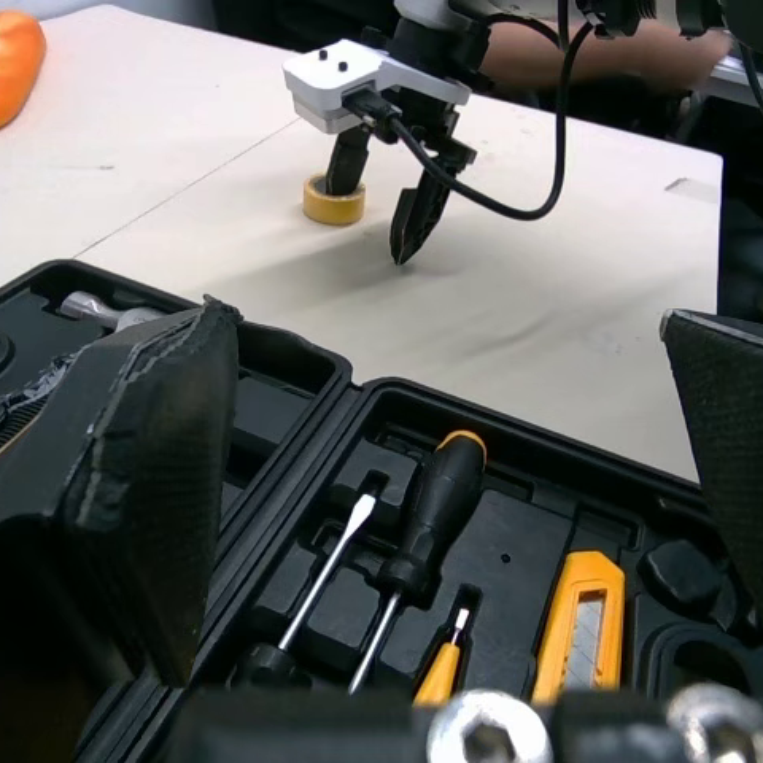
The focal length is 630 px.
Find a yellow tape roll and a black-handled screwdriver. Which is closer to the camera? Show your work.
Yellow tape roll: pixel (333, 210), depth ≈ 45.9 cm
Black-handled screwdriver: pixel (445, 499), depth ≈ 24.7 cm
Comparison: 24.7 < 45.9
Closer to the camera: black-handled screwdriver
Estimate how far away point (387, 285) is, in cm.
41.3
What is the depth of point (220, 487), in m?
0.086
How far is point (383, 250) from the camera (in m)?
0.447
